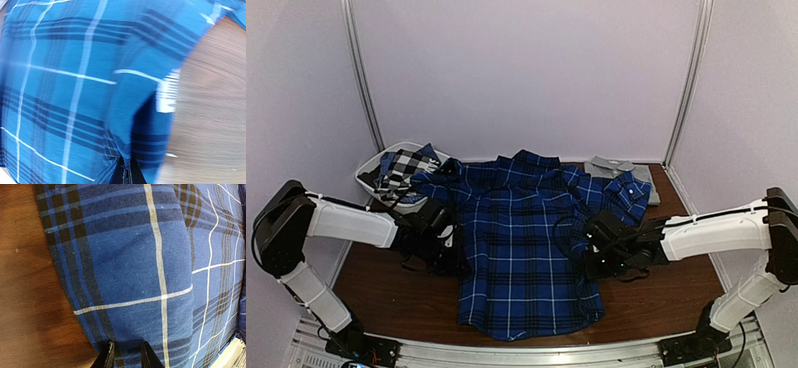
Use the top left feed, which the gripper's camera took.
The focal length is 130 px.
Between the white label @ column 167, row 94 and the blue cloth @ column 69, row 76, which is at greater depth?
the blue cloth
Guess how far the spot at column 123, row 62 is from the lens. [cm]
approx. 13.7 cm
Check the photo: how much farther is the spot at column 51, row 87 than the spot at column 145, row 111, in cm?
approx. 2.5 cm
